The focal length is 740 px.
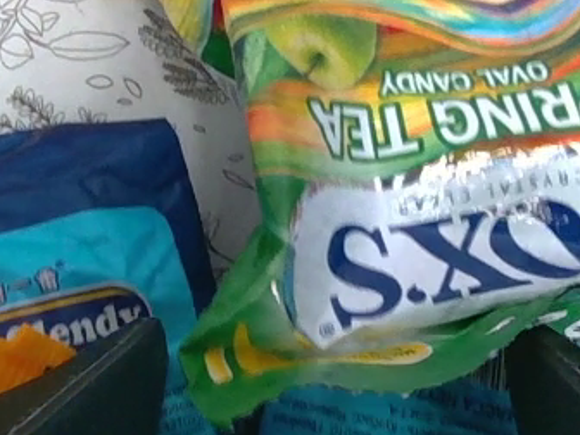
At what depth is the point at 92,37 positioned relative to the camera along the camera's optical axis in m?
0.205

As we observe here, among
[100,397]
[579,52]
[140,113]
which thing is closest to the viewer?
[100,397]

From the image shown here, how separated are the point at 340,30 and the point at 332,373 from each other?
0.061 meters

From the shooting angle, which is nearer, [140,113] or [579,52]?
[579,52]

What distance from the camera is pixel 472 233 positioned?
120mm

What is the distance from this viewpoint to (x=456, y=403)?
147 millimetres

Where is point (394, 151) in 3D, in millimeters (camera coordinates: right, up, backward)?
(18, 11, -125)

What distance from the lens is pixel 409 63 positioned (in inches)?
5.20

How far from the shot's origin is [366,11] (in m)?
0.136

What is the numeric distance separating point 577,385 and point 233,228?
108mm

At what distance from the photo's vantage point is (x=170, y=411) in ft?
0.464

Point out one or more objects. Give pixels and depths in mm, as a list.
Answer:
- Spring Tea bag (442,138): 125 mm

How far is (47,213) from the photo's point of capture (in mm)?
155

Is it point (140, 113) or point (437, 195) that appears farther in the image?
point (140, 113)

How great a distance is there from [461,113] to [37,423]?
8.3 centimetres

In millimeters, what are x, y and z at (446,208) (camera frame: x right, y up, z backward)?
(26, 2, -121)

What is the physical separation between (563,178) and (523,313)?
0.078 feet

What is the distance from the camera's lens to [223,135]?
20.0 centimetres
